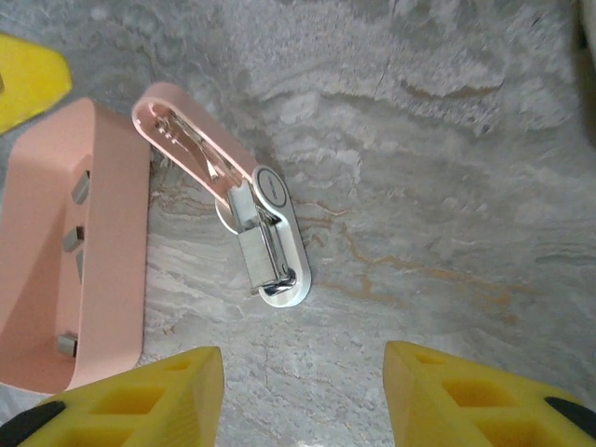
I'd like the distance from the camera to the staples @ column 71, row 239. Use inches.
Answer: I'd say 11.4 inches.
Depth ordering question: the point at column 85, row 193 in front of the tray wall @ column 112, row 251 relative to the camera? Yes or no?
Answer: no
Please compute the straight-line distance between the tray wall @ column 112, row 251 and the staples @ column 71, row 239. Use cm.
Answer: Looks like 10.3 centimetres.
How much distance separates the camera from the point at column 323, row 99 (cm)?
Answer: Depth: 18.2 centimetres.
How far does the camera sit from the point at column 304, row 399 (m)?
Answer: I'd estimate 0.164 metres.
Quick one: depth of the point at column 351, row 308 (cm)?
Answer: About 15.8 centimetres.
